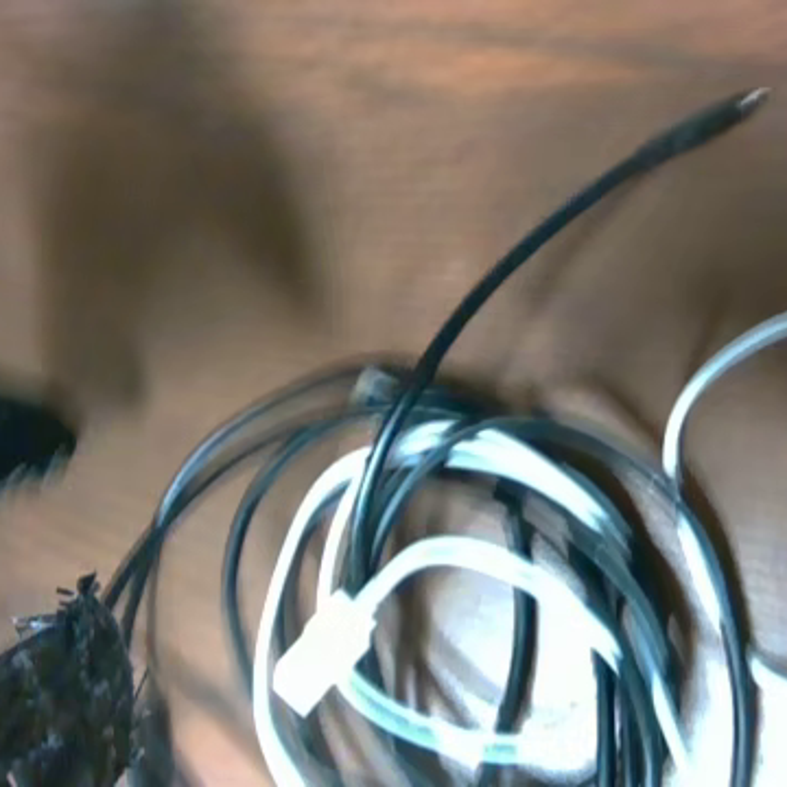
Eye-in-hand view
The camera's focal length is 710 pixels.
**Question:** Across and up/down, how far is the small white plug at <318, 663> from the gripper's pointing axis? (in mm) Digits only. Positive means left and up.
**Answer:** [+38, -79]

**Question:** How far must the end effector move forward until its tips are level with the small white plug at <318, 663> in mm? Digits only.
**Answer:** 75

